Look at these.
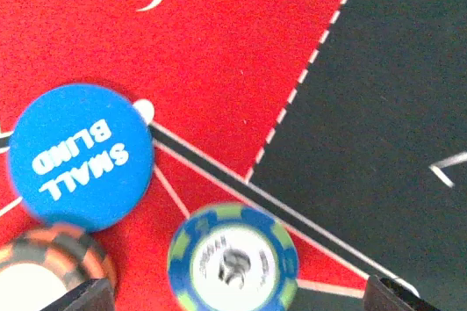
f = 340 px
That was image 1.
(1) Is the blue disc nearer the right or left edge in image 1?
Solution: left
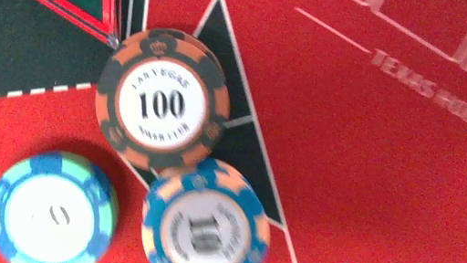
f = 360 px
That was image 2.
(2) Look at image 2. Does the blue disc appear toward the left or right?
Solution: left
